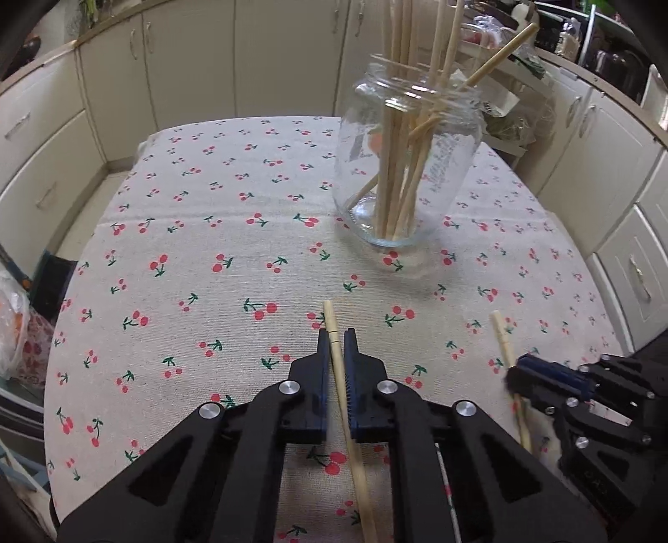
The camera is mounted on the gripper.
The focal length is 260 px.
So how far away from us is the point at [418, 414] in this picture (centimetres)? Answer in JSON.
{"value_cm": 6.7}
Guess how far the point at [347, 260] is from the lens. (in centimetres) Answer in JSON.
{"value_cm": 16.7}
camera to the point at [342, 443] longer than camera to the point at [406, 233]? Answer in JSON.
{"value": false}
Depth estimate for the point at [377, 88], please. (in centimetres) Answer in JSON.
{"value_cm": 10.2}
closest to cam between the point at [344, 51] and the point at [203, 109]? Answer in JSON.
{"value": "point at [344, 51]"}
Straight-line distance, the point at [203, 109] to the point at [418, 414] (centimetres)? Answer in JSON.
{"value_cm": 109.4}
